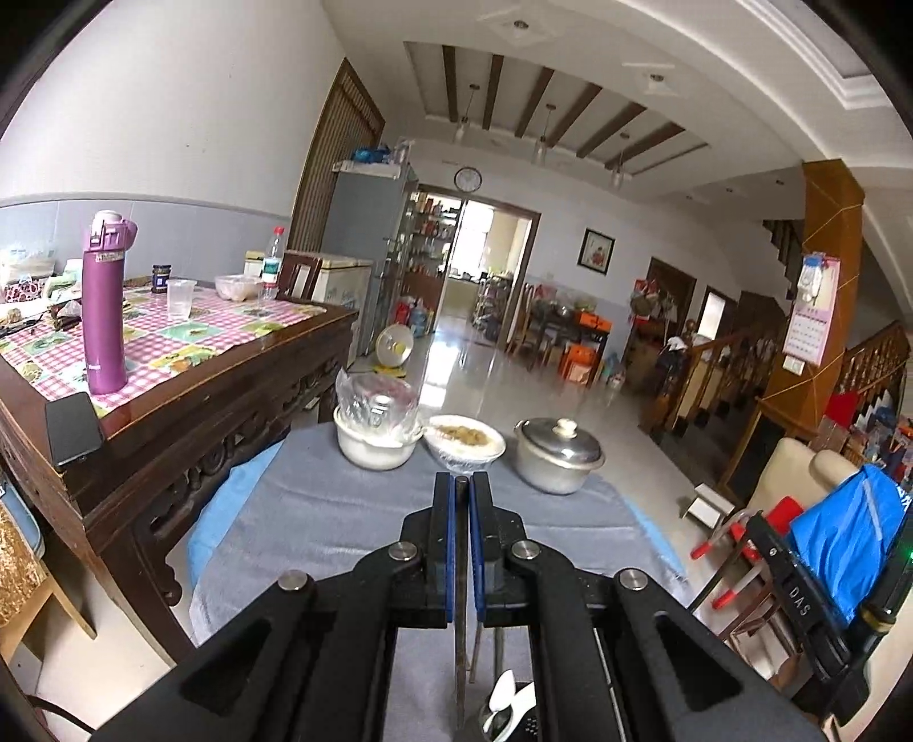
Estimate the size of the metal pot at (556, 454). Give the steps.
True span ≈ 16.7 cm
Edge pixels: (559, 419), (559, 494)
Span in pixels = 494 - 419 = 75 px
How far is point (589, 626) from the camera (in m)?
0.053
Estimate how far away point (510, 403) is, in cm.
306.7
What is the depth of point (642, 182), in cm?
336.9
